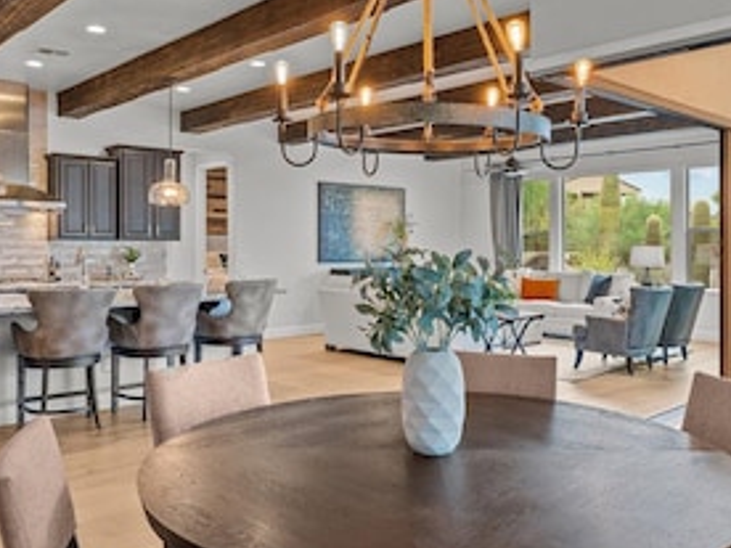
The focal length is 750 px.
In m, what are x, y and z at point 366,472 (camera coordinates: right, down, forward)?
(0.00, 0.44, 1.68)

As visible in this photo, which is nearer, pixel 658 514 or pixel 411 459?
pixel 658 514

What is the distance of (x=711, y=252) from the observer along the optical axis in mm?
9566

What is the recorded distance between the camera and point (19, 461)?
60.8 inches

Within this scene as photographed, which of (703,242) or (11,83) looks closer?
(11,83)

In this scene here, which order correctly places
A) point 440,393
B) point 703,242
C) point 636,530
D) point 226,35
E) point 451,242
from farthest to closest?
1. point 451,242
2. point 703,242
3. point 226,35
4. point 440,393
5. point 636,530

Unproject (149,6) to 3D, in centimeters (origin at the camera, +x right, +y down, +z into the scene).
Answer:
(-142, -176, 488)

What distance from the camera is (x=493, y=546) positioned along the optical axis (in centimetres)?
128

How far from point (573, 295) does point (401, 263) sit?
354 inches

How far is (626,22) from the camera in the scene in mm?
3634

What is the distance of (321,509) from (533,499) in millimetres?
420

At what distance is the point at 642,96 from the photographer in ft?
14.8

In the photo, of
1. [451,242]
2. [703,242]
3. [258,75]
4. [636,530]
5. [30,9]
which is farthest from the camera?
[451,242]

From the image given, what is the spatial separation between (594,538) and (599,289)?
30.3ft

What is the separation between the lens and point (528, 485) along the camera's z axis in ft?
5.20

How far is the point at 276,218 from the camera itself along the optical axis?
33.2 ft

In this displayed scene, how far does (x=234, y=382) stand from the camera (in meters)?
2.59

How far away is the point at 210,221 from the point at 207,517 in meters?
9.38

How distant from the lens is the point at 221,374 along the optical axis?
101 inches

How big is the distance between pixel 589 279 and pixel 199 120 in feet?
18.4

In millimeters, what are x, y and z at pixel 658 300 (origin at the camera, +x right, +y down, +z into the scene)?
(2795, 248, 7161)

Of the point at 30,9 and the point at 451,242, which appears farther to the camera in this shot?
the point at 451,242

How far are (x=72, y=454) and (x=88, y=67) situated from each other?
3.74 m
